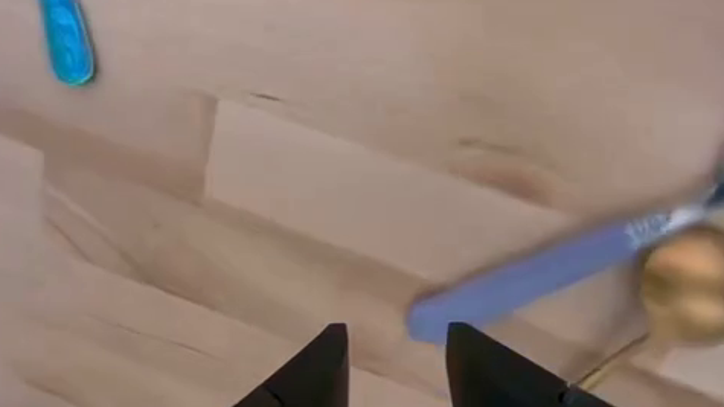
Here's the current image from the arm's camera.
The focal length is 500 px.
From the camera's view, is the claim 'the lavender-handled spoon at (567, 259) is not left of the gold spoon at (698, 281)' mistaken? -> yes
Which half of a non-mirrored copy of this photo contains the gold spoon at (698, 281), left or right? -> right
